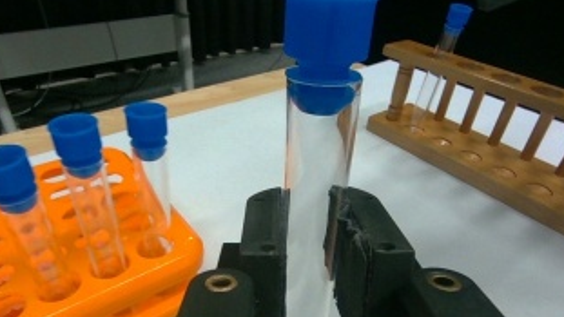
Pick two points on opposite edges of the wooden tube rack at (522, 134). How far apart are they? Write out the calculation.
Physical size ≈ 9.3 cm
Edge pixels: (502, 200), (539, 81)
Size in pixels = √((539 − 502)² + (200 − 81)²) = 125 px
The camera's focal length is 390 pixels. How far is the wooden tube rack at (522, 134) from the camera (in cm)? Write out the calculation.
Distance = focal length × physical size ÷ size in pixels = 390 × 9.3 ÷ 125 = 29.0 cm
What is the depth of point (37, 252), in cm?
14.7
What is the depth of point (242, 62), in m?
2.343
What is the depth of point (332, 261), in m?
0.087
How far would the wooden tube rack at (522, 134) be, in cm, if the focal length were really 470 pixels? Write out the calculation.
Distance = focal length × physical size ÷ size in pixels = 470 × 9.3 ÷ 125 = 35.0 cm
